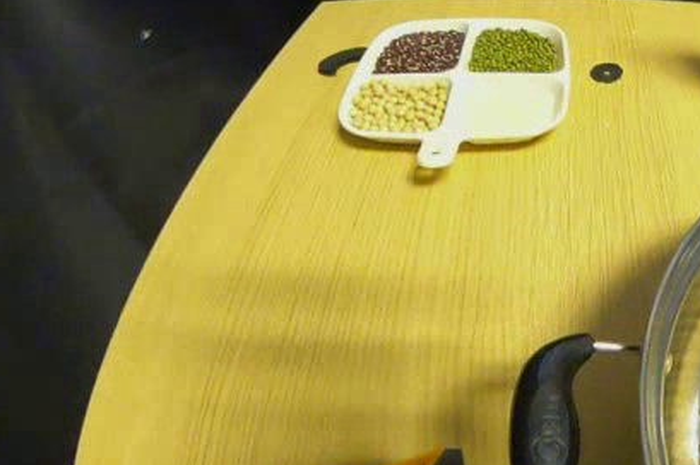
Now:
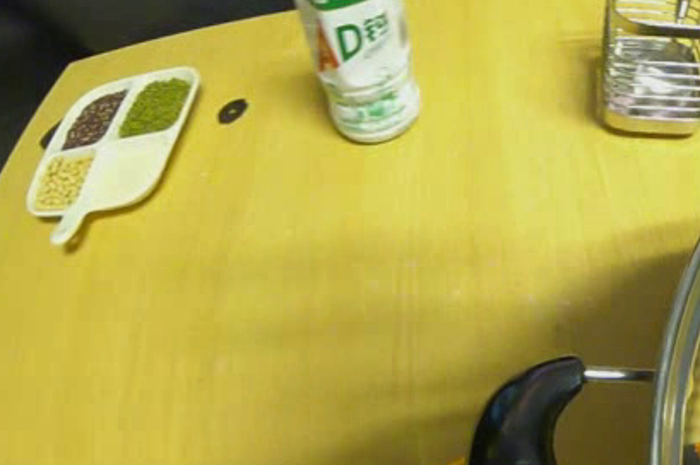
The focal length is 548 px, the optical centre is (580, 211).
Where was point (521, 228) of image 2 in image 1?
out of view
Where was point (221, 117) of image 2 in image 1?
[595, 76]
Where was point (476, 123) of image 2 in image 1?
out of view
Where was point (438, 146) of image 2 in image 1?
out of view
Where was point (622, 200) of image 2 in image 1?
out of view
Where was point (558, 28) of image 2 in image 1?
out of view
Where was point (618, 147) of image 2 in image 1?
out of view
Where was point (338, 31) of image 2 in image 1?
out of view
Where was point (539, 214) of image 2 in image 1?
out of view
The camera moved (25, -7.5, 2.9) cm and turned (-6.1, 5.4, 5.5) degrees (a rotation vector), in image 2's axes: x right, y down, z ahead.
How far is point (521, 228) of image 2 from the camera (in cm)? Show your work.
Match in image 1: out of view, so can't triangulate
Estimated depth ~ 32.8 cm
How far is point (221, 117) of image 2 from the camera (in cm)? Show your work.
Match in image 1: (595, 76)
Lens distortion: too large to triangulate
Estimated depth ~ 37.3 cm
